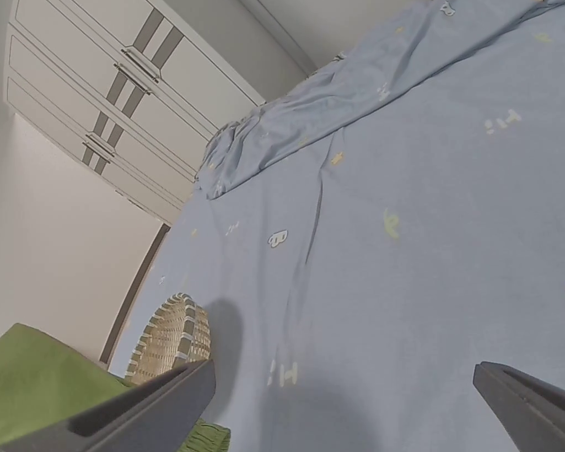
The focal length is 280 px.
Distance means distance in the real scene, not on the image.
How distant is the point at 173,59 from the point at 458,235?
54.95 inches

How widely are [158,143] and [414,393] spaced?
1821 millimetres

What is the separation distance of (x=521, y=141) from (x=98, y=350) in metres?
3.85

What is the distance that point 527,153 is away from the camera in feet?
0.78

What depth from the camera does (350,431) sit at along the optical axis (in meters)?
0.23

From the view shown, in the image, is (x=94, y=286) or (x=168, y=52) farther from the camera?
(x=94, y=286)

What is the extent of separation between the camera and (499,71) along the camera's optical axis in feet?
1.10

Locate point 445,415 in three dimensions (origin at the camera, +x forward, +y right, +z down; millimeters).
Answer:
(176, 124, 154)

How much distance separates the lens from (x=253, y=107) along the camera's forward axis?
4.295 ft

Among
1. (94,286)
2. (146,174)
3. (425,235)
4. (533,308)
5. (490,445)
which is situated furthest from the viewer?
(94,286)

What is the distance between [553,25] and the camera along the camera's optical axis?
0.29 meters

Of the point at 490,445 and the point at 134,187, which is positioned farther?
the point at 134,187

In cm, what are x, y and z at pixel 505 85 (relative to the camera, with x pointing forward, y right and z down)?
(30.9, 31.7, -21.2)

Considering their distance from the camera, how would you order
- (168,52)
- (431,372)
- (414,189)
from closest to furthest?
(431,372), (414,189), (168,52)

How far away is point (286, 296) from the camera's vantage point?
1.350 feet

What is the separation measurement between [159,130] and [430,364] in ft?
5.75

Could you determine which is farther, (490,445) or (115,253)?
(115,253)

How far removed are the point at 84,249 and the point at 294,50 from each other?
114.61 inches

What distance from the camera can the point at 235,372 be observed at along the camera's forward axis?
0.40m

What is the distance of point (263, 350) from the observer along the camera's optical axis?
0.38m

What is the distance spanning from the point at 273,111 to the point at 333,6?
91.4 centimetres

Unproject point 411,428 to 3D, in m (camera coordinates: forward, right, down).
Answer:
(0.190, 0.101, 0.171)

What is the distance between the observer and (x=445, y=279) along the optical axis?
0.804 ft
